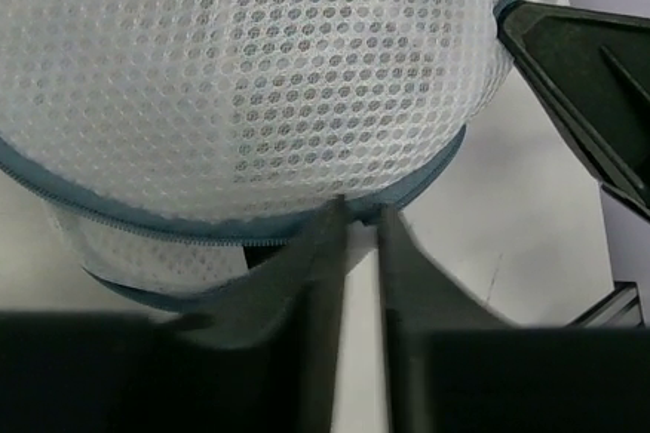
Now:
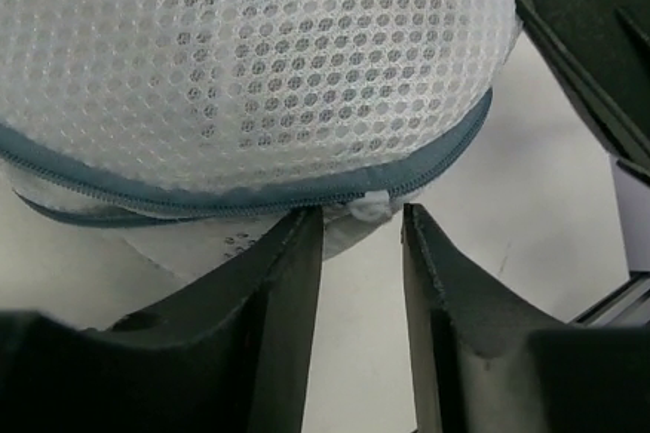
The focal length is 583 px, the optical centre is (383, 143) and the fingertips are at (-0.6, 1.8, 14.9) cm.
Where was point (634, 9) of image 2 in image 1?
[616, 48]
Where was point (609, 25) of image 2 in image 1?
[594, 62]
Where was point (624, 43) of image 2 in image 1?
[607, 79]
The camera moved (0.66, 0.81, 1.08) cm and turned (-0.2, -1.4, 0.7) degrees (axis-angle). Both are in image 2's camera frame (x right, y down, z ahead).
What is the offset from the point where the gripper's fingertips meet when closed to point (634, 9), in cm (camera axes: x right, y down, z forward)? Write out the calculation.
Same point in image 1: (616, 48)
Lens distortion: small
Corrected for the turn = (616, 48) rotated by (0.2, 1.4, -0.7) degrees = (632, 42)
Shift in y = 42 - 9 = 33 px
Pixels from centre = 42 - 143 = -101 px
Depth = (focal length * move down - pixels from centre * move ahead) / shift = (583 * 0.81 - (-101) * 1.08) / 33 = (472.23 - (-109.08)) / 33 = 581.31 / 33 = 17.6 cm
Right of the camera = (x - centre x) * depth / focal length = (634 - 383) * 17.6 / 583 = 7.6 cm
Down from the camera = (y - centre y) * depth / focal length = (9 - 143) * 17.6 / 583 = -4.0 cm
Offset = (right, down, depth) - fingertips = (7.6, -4.0, 17.6) - (-0.6, 1.8, 14.9) = (8.2, -5.8, 2.7) cm
Is that point where the fingertips would close? no
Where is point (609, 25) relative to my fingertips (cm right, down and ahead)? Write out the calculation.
Same point in image 1: (594, 62)
Lens distortion: small
Corrected for the turn = (594, 62) rotated by (0.2, 1.4, -0.7) degrees = (609, 56)
Shift in y = 56 - 25 = 31 px
Pixels from centre = 56 - 143 = -87 px
Depth = (focal length * move down - pixels from centre * move ahead) / shift = (583 * 0.81 - (-87) * 1.08) / 31 = (472.23 - (-93.96)) / 31 = 566.19 / 31 = 18.3 cm
Right of the camera = (x - centre x) * depth / focal length = (609 - 383) * 18.3 / 583 = 7.1 cm
Down from the camera = (y - centre y) * depth / focal length = (25 - 143) * 18.3 / 583 = -3.7 cm
Offset = (right, down, depth) - fingertips = (7.1, -3.7, 18.3) - (-0.6, 1.8, 14.9) = (7.7, -5.5, 3.4) cm
Is that point where the fingertips would close? no
